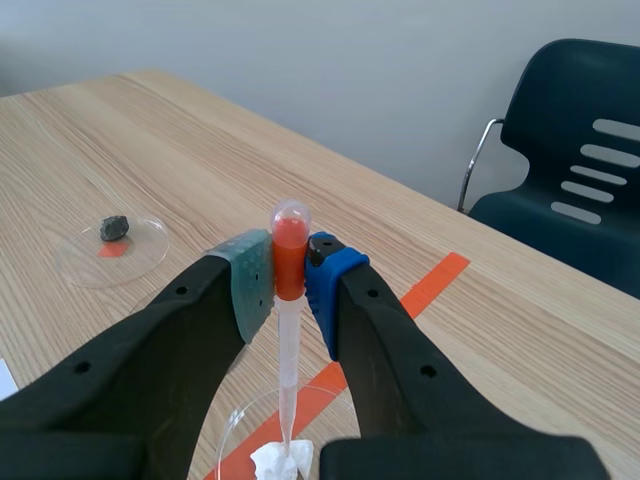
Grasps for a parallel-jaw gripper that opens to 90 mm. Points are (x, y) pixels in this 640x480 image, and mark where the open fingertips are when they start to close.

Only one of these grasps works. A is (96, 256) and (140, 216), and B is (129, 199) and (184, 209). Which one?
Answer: A

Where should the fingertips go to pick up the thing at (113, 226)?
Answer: [[90, 239], [141, 230]]

